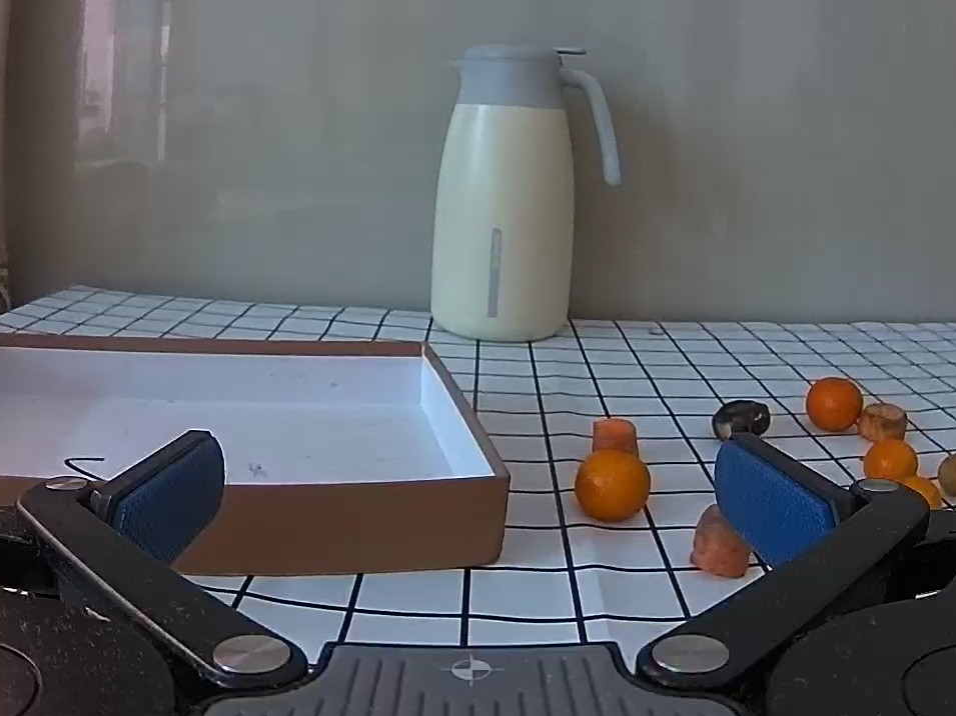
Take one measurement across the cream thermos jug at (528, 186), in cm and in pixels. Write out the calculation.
True span ≈ 26.8 cm
Endpoints: (514, 340), (542, 47)
Span in the image = √((542 − 514)² + (340 − 47)²) = 294 px
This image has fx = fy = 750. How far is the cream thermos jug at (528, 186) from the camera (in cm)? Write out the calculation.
Distance from the camera = focal length × true span / span in the image = 750 × 26.8 / 294 = 68.4 cm
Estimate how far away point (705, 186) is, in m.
0.777
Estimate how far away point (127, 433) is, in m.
0.418
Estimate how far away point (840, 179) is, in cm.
77.3
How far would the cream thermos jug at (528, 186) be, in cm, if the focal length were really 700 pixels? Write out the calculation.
Distance from the camera = focal length × true span / span in the image = 700 × 26.8 / 294 = 63.8 cm
